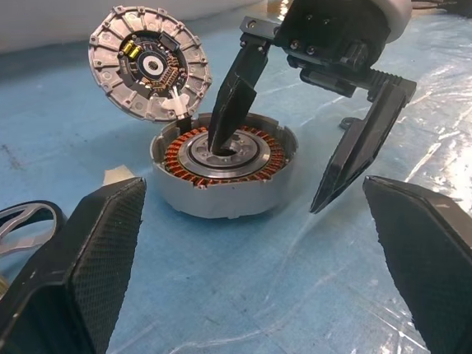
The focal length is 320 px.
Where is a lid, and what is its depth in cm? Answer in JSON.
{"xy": [149, 65], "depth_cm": 22.9}
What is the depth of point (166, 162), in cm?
20.5
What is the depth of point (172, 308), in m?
0.157
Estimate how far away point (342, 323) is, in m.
0.151
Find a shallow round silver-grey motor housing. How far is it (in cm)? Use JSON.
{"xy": [242, 181], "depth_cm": 18.3}
